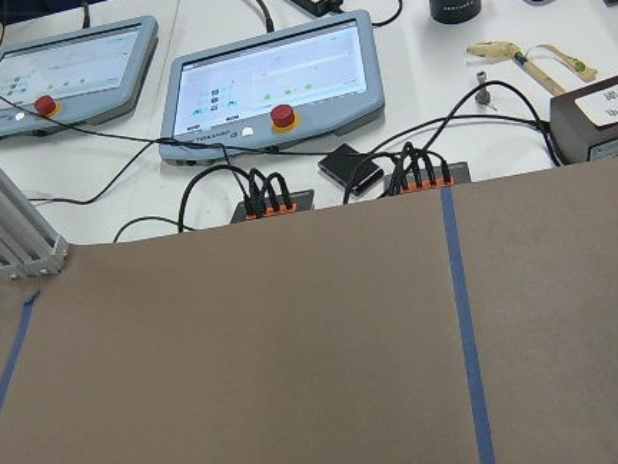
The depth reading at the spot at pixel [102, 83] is 986 millimeters.
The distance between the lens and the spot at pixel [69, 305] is 620 millimeters.
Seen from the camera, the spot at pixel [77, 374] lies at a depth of 568 millimeters.
